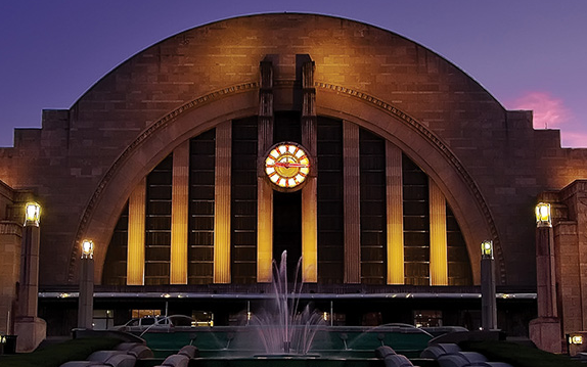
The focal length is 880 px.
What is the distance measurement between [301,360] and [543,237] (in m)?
10.5

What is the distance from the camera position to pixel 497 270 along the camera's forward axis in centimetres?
4330

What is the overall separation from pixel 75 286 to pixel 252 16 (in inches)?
657

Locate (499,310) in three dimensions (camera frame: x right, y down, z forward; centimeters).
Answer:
(994, 612, 4225)

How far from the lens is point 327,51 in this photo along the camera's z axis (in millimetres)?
45930

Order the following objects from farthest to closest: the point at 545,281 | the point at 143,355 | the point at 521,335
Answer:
the point at 521,335, the point at 545,281, the point at 143,355

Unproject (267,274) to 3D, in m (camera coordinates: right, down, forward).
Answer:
(-1.28, 4.48, 43.11)

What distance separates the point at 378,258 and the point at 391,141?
19.9 feet

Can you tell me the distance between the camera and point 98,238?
43501 mm

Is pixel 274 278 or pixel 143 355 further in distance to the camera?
pixel 274 278

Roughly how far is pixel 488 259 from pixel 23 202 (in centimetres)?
2433

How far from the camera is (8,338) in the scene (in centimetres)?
2422

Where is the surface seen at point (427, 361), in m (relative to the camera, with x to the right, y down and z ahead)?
(3.17, 4.19, 20.61)

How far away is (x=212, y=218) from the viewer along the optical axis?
44.6 metres

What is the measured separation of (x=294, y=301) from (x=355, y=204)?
688 centimetres

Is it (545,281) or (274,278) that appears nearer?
(545,281)

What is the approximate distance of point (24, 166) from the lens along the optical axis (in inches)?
1719

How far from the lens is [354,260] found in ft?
144

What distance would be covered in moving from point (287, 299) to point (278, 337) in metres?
13.7

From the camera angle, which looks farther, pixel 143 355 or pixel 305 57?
pixel 305 57

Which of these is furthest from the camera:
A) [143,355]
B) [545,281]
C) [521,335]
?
[521,335]

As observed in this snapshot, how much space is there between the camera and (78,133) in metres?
44.3

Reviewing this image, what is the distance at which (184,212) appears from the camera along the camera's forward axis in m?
44.3
